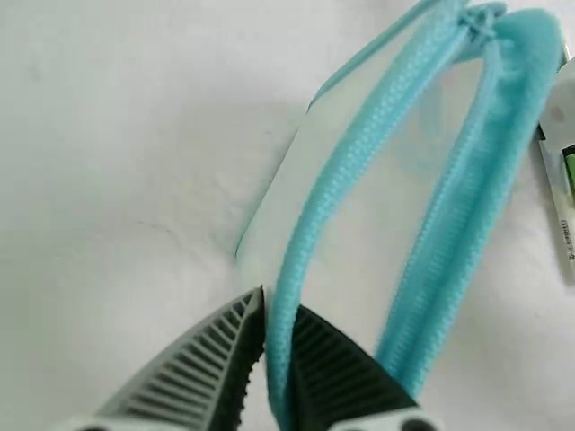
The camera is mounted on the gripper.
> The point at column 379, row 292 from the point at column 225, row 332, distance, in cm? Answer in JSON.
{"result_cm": 20}
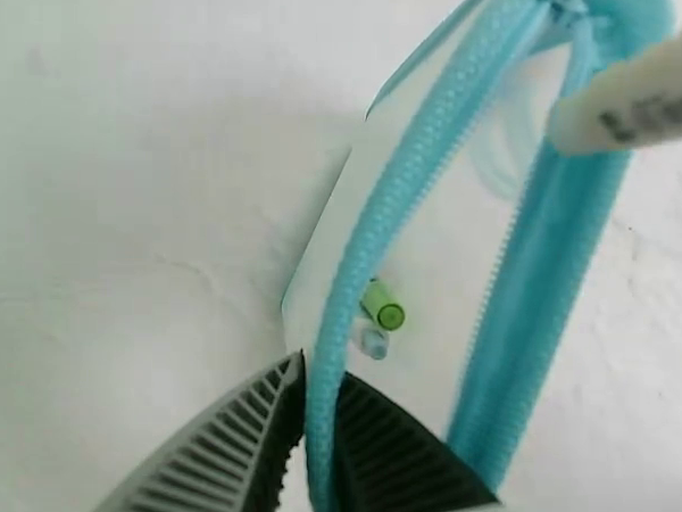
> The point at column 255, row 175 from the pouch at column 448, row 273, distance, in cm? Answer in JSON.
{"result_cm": 13}
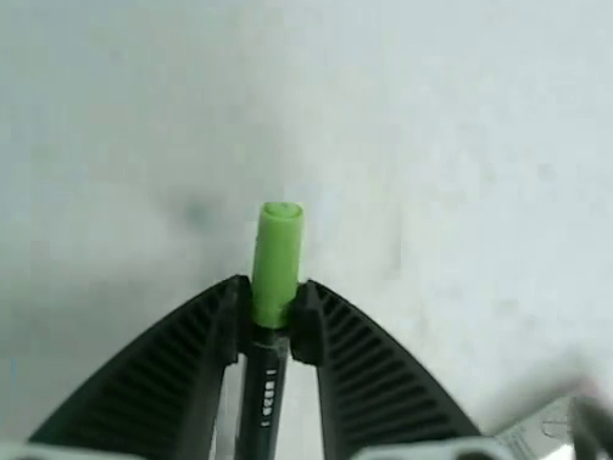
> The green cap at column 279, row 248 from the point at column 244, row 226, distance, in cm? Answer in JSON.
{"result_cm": 3}
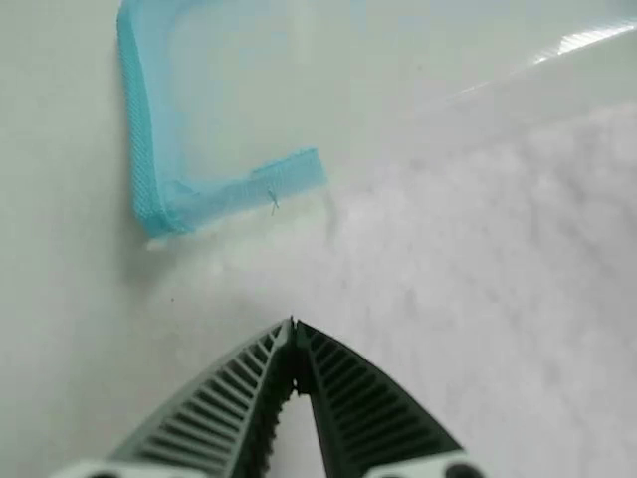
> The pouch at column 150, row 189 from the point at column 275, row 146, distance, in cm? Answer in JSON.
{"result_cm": 6}
